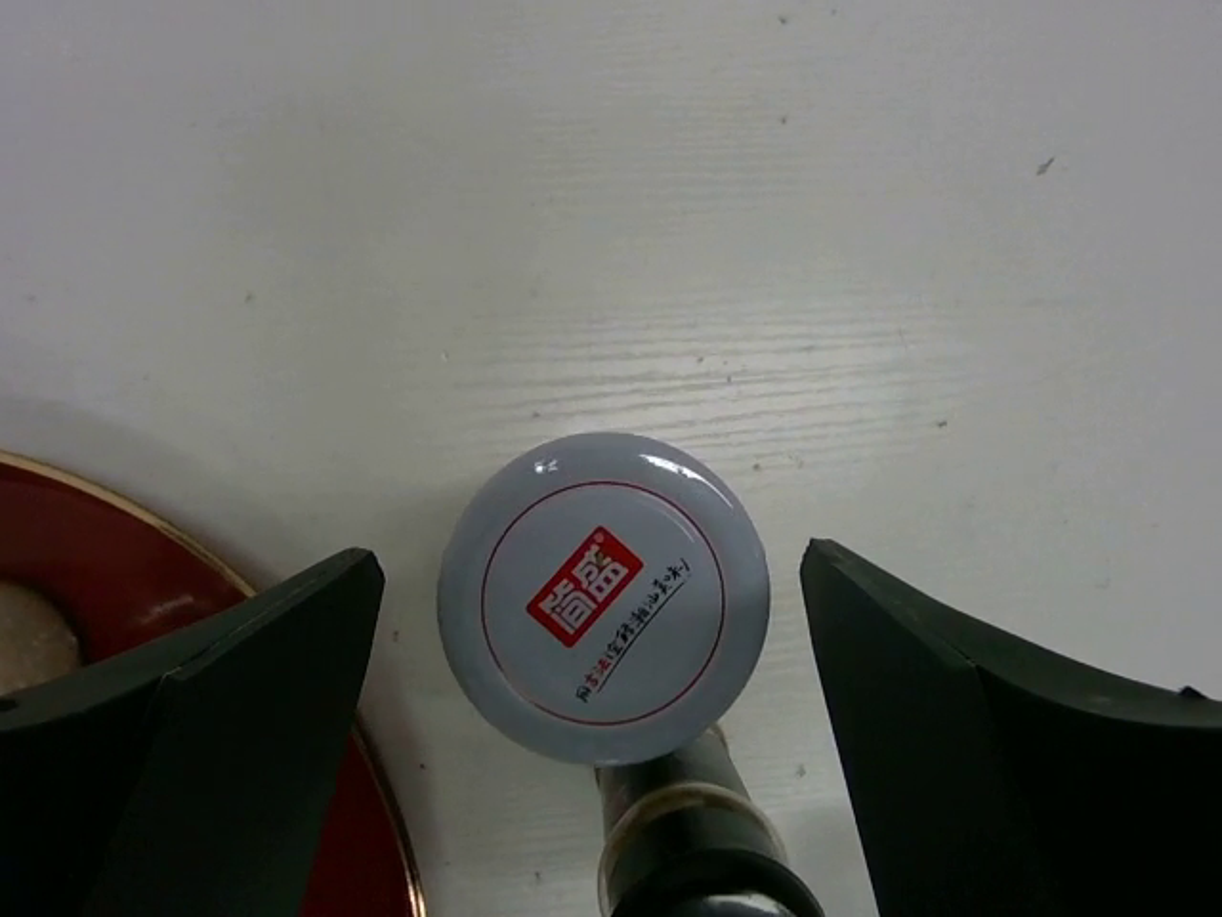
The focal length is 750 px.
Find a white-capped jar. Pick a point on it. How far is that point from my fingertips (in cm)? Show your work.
Where the fingertips would meet: pixel (589, 562), depth ≈ 14.9 cm
White-capped jar: pixel (604, 581), depth ≈ 13.6 cm
Ahead = object depth - fingertip depth = 13.6 - 14.9 = -1.3 cm
Right of the fingertips ≈ 0.3 cm
Down from the fingertips ≈ 0.2 cm
Distance = √(ahead² + right² + down²) = √((-1.3)² + 0.3² + 0.2²) = 1.3 cm
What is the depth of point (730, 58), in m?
0.23
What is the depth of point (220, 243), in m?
0.23
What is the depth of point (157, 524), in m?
0.20
